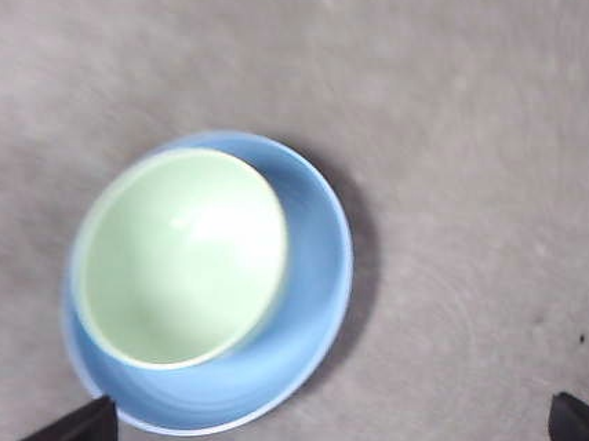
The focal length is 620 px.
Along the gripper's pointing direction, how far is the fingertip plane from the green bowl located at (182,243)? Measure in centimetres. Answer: 28.8 cm.
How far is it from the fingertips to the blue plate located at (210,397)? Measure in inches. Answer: 10.9 in.
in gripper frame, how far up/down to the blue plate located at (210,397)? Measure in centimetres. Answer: 14.2 cm down.
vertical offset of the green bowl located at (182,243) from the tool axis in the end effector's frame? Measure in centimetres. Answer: 6.4 cm down.
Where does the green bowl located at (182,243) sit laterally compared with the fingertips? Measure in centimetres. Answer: 10.1 cm left.
